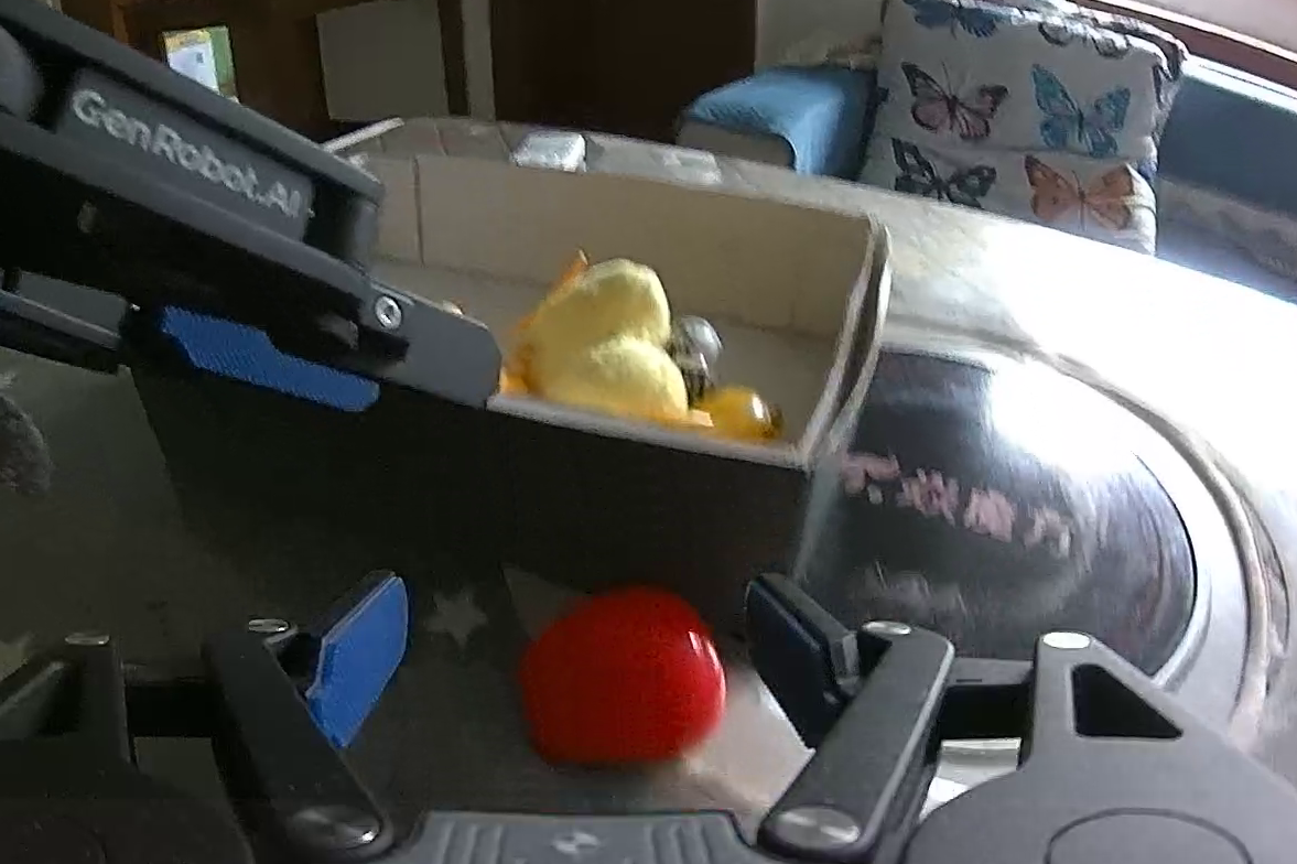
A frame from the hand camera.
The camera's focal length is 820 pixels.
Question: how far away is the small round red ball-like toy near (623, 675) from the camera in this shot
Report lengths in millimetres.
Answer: 205 mm

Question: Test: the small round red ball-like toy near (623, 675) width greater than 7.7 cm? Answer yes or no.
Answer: no

